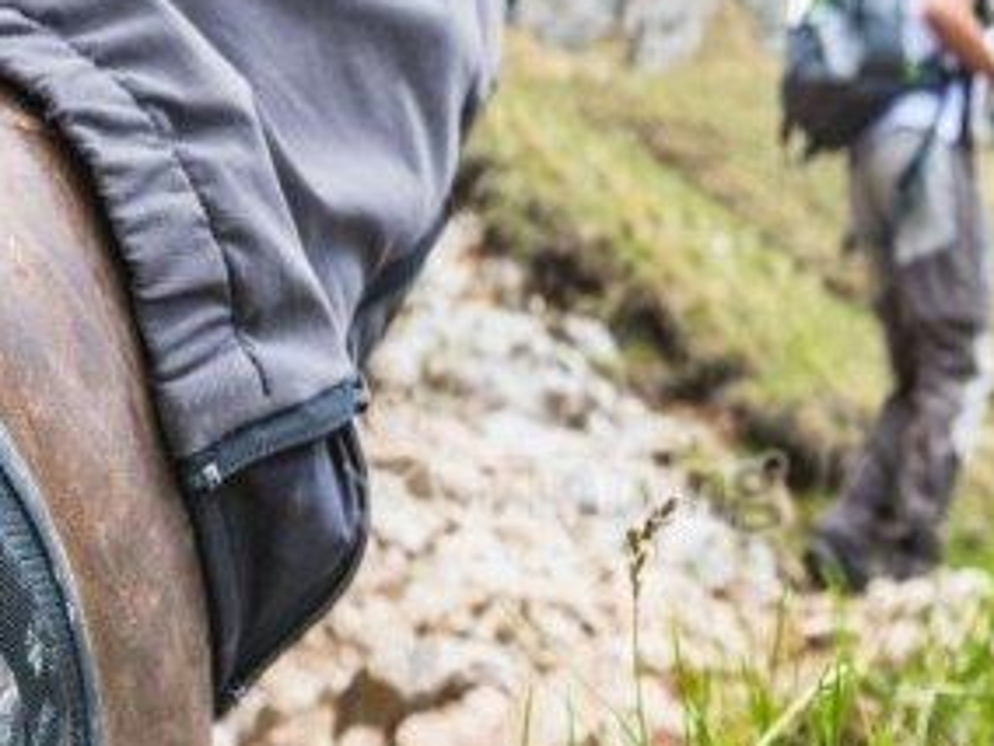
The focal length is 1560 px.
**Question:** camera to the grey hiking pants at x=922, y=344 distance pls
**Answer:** Looks like 3.88 metres.

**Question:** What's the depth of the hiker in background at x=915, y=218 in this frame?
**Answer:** About 3.90 metres from the camera.

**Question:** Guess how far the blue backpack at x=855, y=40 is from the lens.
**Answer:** The camera is 4.05 metres from the blue backpack at x=855, y=40.

